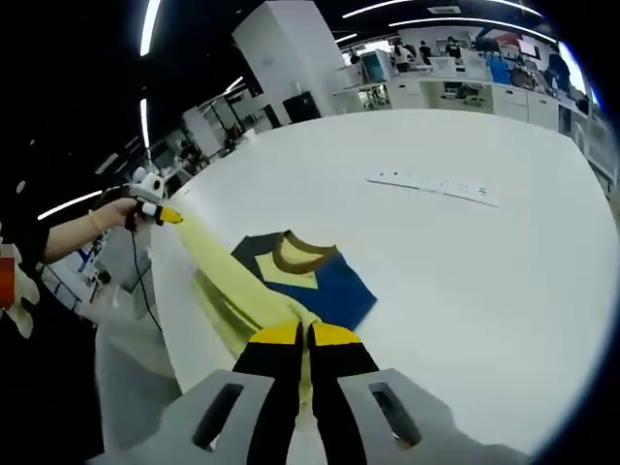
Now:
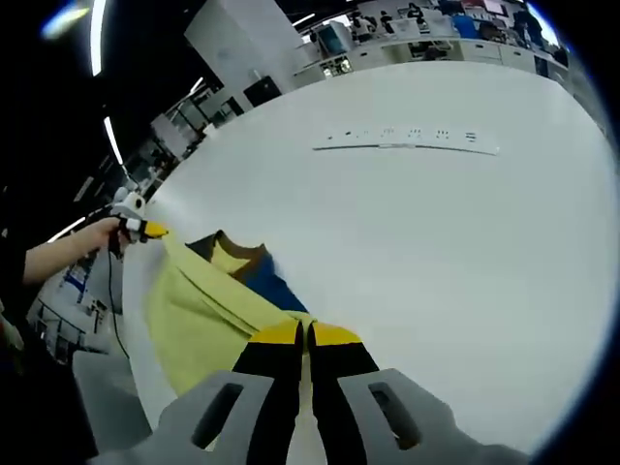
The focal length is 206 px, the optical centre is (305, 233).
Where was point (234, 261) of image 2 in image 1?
[305, 255]
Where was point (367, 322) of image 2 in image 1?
[408, 298]
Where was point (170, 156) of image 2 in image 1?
[197, 150]
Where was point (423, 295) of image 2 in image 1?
[440, 286]
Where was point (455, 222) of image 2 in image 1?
[462, 247]
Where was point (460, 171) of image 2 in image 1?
[470, 216]
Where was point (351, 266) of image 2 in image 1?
[398, 266]
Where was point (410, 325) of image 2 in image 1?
[432, 301]
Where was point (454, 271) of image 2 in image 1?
[459, 274]
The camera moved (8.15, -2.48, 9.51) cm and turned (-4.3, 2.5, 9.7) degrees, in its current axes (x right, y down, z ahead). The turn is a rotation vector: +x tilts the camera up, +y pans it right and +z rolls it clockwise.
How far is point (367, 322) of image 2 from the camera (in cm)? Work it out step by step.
Match in image 1: (408, 298)
Lens distortion: too large to triangulate
Depth ~ 14.0 cm
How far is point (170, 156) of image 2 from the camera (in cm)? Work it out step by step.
Match in image 1: (197, 150)
Lens distortion: too large to triangulate
Depth ~ 435.9 cm
